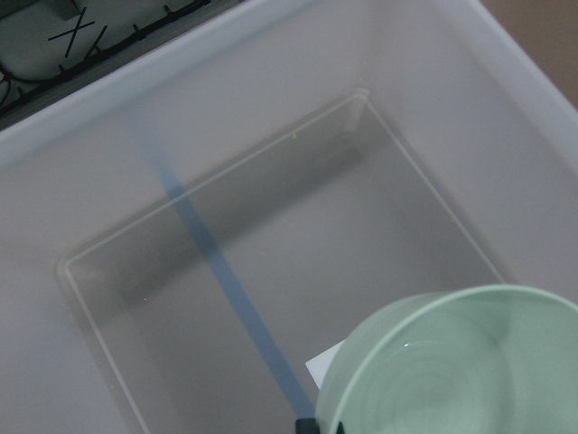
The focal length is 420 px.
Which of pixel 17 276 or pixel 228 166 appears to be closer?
pixel 17 276

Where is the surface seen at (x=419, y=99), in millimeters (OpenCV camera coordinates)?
(70, -65, 226)

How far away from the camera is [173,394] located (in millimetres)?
224

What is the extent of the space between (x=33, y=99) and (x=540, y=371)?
1.205 metres

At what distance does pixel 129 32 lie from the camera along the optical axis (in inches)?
43.08

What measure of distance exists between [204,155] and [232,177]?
0.074ft

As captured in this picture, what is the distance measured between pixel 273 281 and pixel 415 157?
11.3cm

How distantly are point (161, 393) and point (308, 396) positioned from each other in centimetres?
7.9

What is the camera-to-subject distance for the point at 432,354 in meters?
0.189

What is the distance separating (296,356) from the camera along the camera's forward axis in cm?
22.8

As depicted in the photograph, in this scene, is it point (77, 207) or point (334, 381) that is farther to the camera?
point (77, 207)

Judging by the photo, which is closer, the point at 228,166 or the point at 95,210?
the point at 95,210

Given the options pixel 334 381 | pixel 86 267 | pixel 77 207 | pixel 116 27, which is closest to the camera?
pixel 334 381

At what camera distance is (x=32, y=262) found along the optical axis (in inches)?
8.78

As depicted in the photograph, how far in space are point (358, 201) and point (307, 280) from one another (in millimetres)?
56

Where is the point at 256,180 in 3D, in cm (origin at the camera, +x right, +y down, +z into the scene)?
(-2.0, -2.4, 25.4)

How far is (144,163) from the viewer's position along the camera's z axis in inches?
8.45

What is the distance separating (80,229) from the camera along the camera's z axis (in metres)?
0.233

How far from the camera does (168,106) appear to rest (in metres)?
0.189

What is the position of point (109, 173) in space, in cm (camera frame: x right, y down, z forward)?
(-8.8, -2.3, 20.6)

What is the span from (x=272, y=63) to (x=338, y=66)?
0.051 m

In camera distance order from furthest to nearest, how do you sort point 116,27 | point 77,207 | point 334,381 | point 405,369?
1. point 116,27
2. point 77,207
3. point 405,369
4. point 334,381

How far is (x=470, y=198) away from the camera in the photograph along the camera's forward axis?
0.235 m
